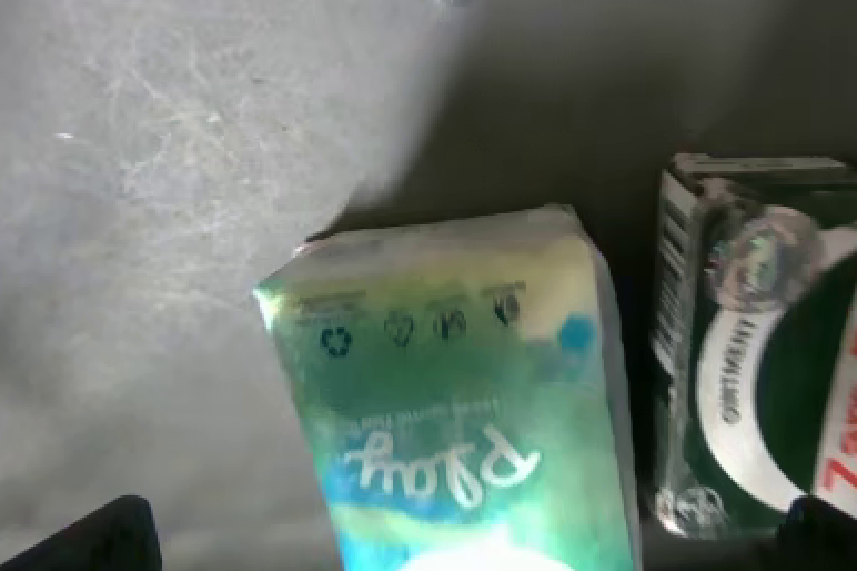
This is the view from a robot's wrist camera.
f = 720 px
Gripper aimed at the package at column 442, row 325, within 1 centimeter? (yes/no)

no

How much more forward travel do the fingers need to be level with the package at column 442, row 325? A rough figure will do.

0.02 meters

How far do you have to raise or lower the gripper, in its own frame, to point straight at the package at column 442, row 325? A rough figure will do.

0.02 meters up

